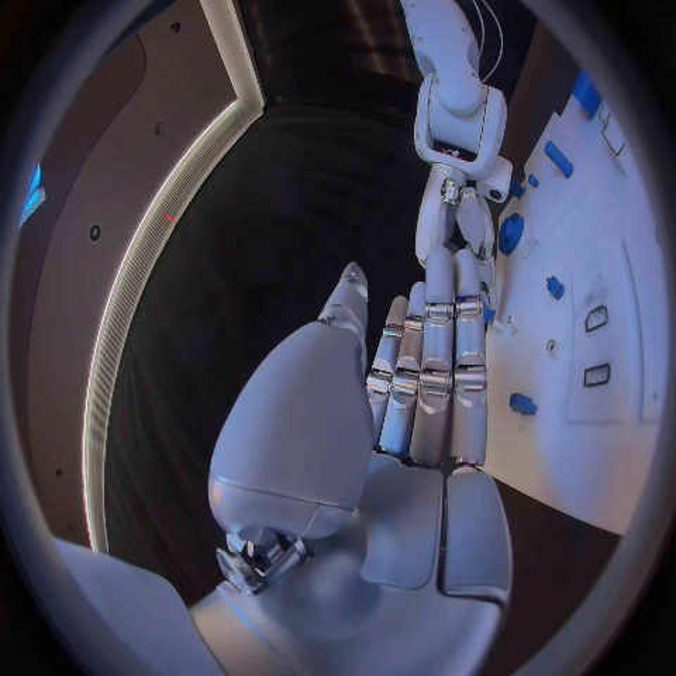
Which is the more faraway one, the spot at x=248, y=237 or the spot at x=207, y=403? Tell me briefly. The spot at x=248, y=237 is further away.
depth from camera for the spot at x=418, y=183
In inches, please. Tell me briefly. I'd estimate 24.2 inches.
If I'm looking through this camera, how far away is the spot at x=197, y=309, in inches? Tell me briefly. Somewhere near 26.3 inches.
If I'm looking through this camera, how far away is the spot at x=386, y=207, in inches? Tell me briefly. 24.2 inches, roughly.
How far is the spot at x=331, y=211 from me, looking through this camera, in inches? Tell me briefly. About 25.4 inches from the camera.
depth from camera for the spot at x=385, y=186
In inches, please. Tell me briefly. Estimated at 24.9 inches.
